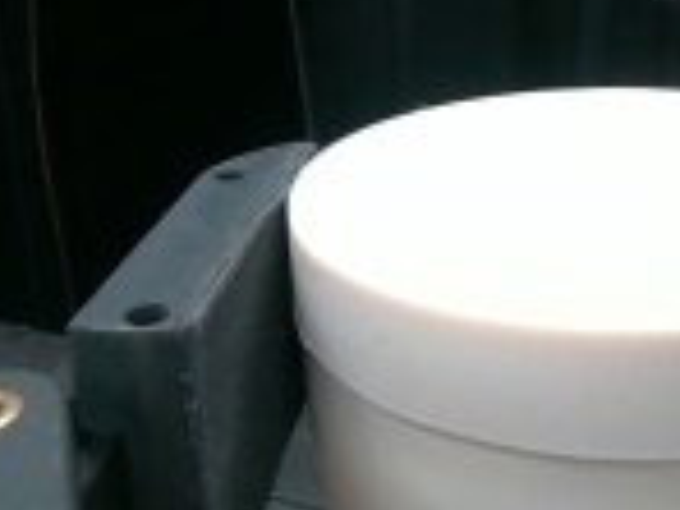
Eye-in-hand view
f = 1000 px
(1) From where the camera stands, is the point at 470,39 or the point at 29,158 closer?
Solution: the point at 29,158
(2) From where the camera stands, is the point at 75,255 or the point at 167,434 closer?
Solution: the point at 167,434
(3) From where the camera stands, is the point at 75,85 or the point at 149,323 closer?
Solution: the point at 149,323
(4) Tell me the distance from the camera to the point at 255,103.
Solution: ~4.6 ft
